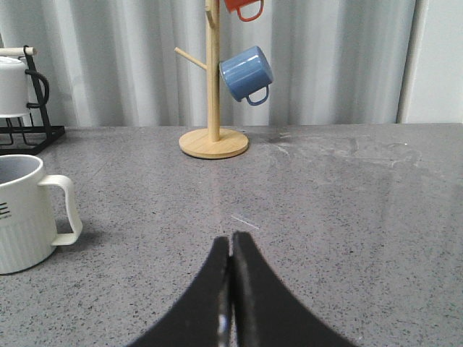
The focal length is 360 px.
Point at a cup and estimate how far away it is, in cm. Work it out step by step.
Location: (30, 238)
Opposite edges: (41, 160), (41, 261)
Size in the image = 261 − 160 = 101 px
Actual size ≈ 10.1 cm
Depth = focal length × actual size / size in the image = 360 × 10.1 / 101 = 36.0 cm
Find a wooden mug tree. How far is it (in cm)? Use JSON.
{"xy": [214, 142], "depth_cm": 63.4}
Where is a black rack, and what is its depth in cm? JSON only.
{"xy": [36, 136], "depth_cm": 70.6}
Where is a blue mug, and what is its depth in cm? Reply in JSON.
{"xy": [247, 74], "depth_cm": 55.1}
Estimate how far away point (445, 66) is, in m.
0.70
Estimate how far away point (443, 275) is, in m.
0.33
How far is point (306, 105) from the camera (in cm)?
77.6
